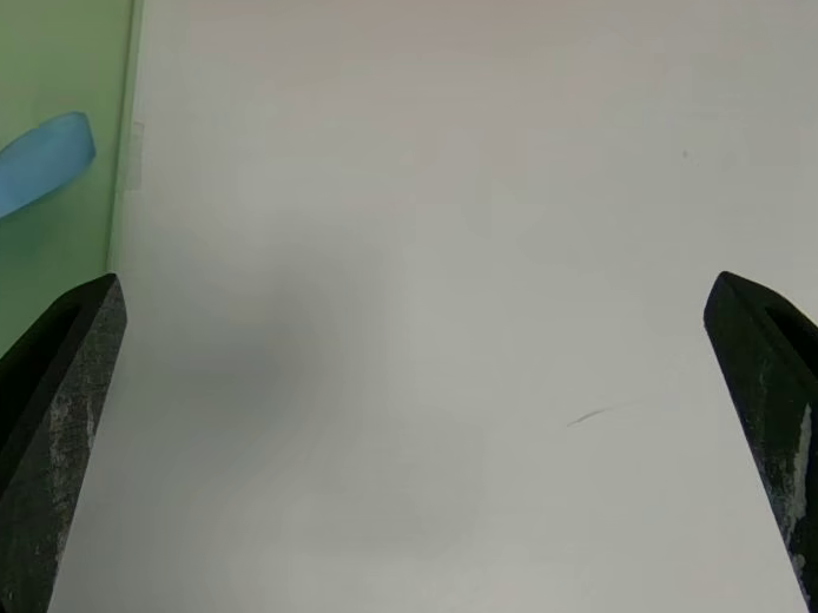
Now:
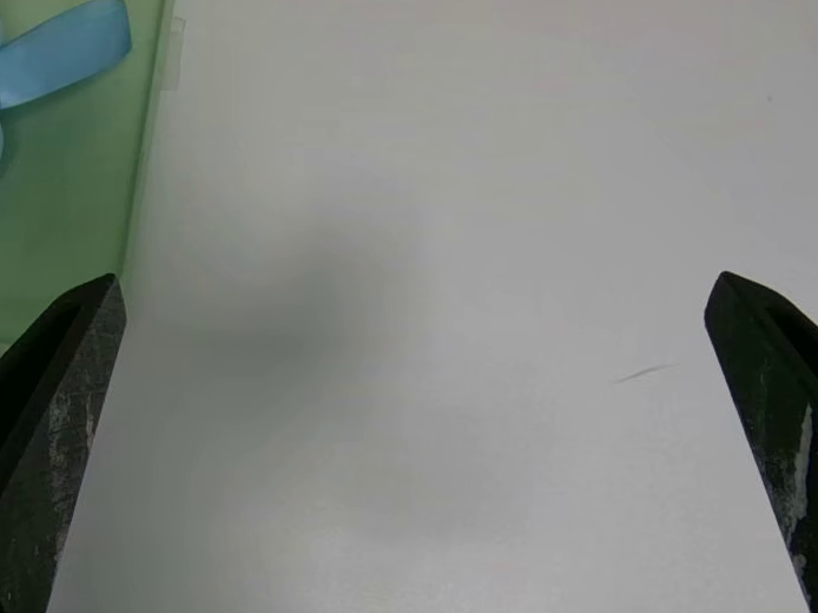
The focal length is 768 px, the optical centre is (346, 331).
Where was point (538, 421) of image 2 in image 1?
[492, 469]
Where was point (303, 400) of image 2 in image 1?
[273, 466]
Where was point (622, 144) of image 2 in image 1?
[552, 206]
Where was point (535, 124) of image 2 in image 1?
[471, 194]
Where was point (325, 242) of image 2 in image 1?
[285, 318]
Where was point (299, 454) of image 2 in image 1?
[273, 517]
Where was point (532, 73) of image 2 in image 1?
[464, 147]
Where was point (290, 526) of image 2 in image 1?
[268, 585]
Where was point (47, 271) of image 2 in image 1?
hidden
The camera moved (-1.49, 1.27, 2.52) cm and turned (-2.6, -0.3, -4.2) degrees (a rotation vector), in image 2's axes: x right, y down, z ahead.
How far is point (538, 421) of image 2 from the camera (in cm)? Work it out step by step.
Same point in image 1: (492, 469)
Lens distortion: small
Corrected for the turn = (492, 469) rotated by (2.6, 0.3, 4.2) degrees = (486, 444)
Parallax in x = 486 - 538 = -52 px
Pixels from centre = 486 - 346 = 140 px
Depth = (focal length × move right - pixels from centre × move ahead) / parallax = (768 × (-1.49) - 140 × 2.52) / (-52) = (-1144.32 - 352.8) / (-52) = -1497.12 / (-52) = 28.8 cm
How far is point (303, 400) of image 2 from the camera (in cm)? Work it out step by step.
Same point in image 1: (273, 466)
Lens distortion: small
Corrected for the turn = (273, 466) rotated by (2.6, 0.3, 4.2) degrees = (269, 425)
Parallax in x = 269 - 303 = -34 px
Pixels from centre = 269 - 346 = -77 px
Depth = (focal length × move right - pixels from centre × move ahead) / parallax = (768 × (-1.49) - (-77) × 2.52) / (-34) = (-1144.32 - (-194.04)) / (-34) = -950.28 / (-34) = 27.9 cm
